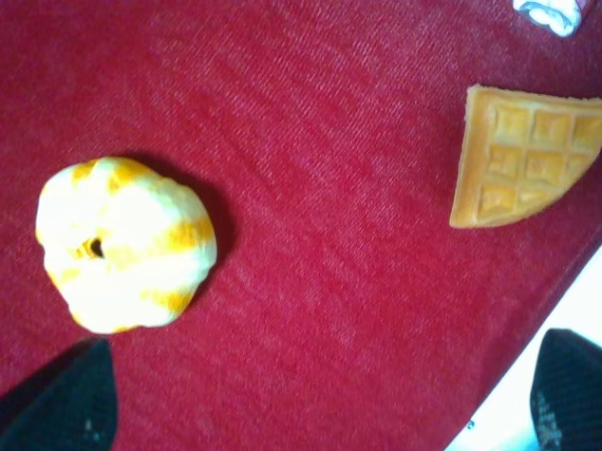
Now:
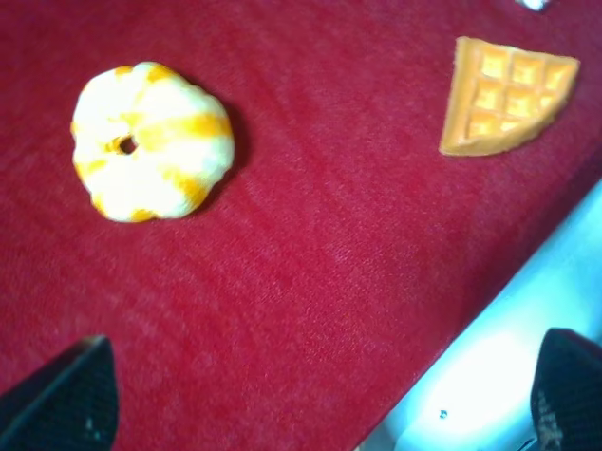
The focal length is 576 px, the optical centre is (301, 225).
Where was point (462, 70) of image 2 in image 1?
[473, 131]
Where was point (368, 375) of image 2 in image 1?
out of view
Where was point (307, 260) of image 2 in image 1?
[310, 346]
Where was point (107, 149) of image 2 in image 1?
[79, 254]
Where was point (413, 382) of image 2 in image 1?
out of view
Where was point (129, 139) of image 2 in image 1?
[101, 237]
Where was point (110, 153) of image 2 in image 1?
[82, 259]
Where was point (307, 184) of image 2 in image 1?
[303, 265]
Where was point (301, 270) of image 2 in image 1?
[305, 356]
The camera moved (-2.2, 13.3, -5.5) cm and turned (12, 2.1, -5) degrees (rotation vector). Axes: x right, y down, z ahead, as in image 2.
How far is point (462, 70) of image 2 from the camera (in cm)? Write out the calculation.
Same point in image 1: (473, 131)
Lens distortion: small
With the camera's turn undone = (473, 131) rotated by (-12, -2.1, 5) degrees = (451, 267)
Shift in y = 267 − 70 = 197 px
Pixels from centre = 267 − 225 = 42 px
Depth = (focal length × move down − pixels from centre × move ahead) / shift = (576 × 13.3 − 42 × (-5.5)) / 197 = (7660.8 − (-231)) / 197 = 7891.8 / 197 = 40.1 cm
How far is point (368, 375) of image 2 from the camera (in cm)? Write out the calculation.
Same point in image 1: out of view, so can't triangulate
Estimated depth ≈ 40.8 cm
